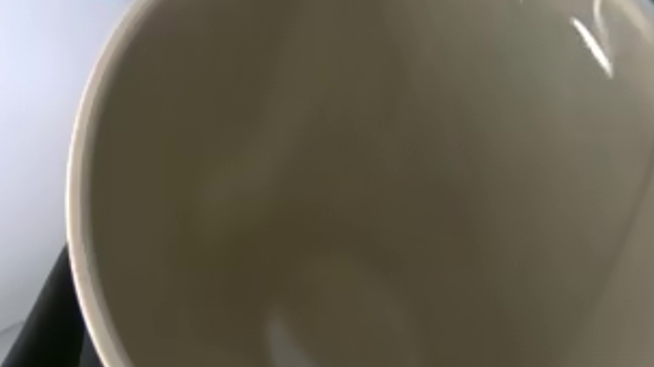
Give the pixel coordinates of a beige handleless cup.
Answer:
(393, 210)

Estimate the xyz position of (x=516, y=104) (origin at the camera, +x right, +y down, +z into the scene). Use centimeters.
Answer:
(2.7, -1.1, 10.2)

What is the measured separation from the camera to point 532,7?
0.091 metres

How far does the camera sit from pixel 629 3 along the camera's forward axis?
0.265 feet

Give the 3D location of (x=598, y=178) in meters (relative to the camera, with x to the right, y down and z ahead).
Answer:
(0.036, -0.001, 0.093)

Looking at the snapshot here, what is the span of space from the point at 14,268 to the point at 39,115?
13.8cm

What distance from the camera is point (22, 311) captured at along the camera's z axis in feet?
1.945

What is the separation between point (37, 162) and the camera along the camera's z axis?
21.07 inches

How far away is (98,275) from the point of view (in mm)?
72

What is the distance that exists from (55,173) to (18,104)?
69 millimetres

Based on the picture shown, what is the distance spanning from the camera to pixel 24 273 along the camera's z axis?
57.6 centimetres

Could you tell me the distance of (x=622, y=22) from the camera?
0.269ft

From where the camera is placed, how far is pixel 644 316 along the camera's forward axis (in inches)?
3.15
